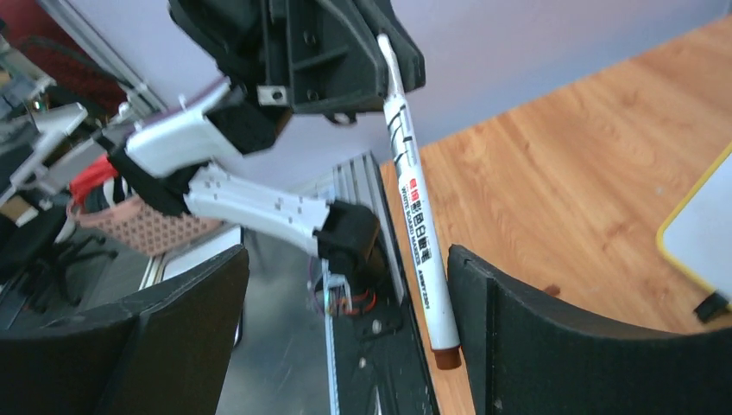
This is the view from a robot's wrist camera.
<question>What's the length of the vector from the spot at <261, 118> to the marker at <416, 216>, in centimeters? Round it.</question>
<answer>Approximately 22 centimeters.</answer>
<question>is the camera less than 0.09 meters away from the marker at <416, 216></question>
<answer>No.</answer>
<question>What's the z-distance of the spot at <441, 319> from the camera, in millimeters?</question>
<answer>Approximately 125 millimeters.</answer>
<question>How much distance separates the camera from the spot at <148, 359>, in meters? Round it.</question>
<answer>Approximately 0.08 meters.</answer>
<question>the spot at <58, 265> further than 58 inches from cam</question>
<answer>Yes.</answer>
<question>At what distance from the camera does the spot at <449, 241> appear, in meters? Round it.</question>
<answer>Approximately 0.57 meters.</answer>
